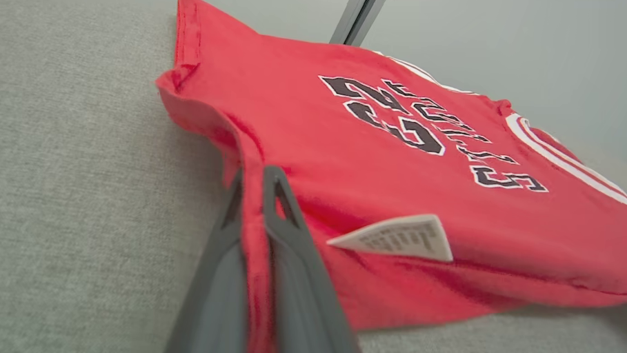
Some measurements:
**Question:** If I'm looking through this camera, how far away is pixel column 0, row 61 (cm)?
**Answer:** 16.5 cm

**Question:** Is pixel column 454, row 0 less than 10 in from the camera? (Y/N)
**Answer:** N

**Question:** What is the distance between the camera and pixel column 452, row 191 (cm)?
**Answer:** 21.7 cm

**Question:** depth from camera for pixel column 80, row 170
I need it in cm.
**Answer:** 14.2 cm

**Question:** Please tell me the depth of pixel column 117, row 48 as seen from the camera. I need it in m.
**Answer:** 0.217 m

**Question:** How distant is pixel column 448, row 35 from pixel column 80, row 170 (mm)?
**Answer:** 732 mm

